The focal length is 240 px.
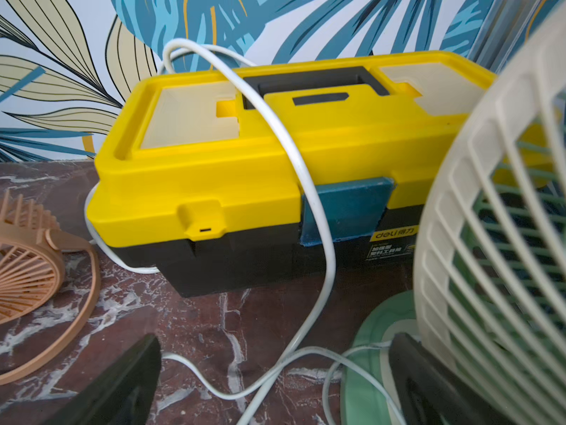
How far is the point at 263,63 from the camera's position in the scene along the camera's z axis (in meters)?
0.374

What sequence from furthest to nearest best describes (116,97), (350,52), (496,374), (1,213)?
(116,97) → (350,52) → (1,213) → (496,374)

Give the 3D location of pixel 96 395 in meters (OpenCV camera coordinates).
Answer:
(-0.052, 0.047, 0.065)

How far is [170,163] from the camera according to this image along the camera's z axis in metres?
0.144

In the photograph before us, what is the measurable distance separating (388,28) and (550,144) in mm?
380

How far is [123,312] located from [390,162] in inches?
12.10

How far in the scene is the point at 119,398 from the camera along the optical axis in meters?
0.073

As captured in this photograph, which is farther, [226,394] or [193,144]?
[226,394]

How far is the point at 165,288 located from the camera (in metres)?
0.284

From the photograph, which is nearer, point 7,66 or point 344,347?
point 344,347

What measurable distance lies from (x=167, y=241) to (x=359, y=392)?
0.633 feet

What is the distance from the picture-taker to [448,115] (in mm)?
178

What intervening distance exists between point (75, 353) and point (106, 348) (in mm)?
31

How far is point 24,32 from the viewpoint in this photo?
1.077ft

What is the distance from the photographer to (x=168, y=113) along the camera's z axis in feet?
0.612

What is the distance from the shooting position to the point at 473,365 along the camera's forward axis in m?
0.092

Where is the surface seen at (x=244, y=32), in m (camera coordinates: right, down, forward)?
(-0.058, -0.247, 0.346)
